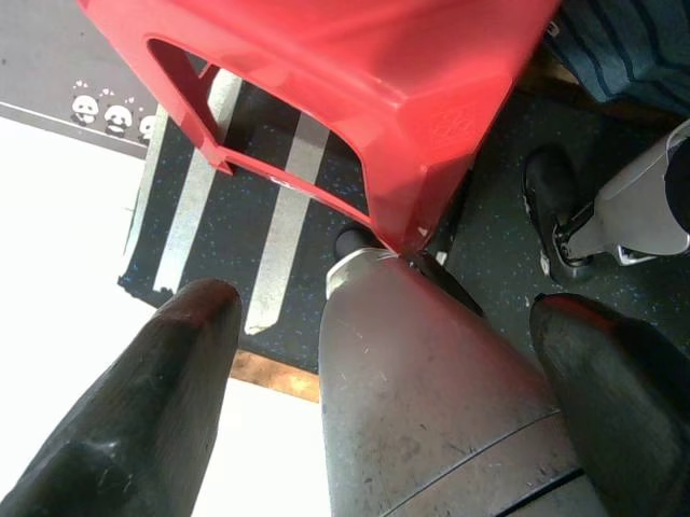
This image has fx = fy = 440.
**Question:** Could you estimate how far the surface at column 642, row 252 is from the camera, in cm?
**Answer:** 45.7

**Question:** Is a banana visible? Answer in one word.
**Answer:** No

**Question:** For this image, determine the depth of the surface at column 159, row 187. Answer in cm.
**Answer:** 64.6

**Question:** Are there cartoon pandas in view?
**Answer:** Yes, at the upper left.

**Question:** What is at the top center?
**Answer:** It is a red plastic object with a cutout in its side, which looks like a stool.

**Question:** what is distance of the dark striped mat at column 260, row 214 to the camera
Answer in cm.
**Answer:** 64.8

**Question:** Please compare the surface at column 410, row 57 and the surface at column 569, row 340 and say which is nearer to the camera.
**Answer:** surface at column 569, row 340

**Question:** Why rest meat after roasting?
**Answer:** Resting lets the juices settle back into the meat, so fewer run out when it is cut.

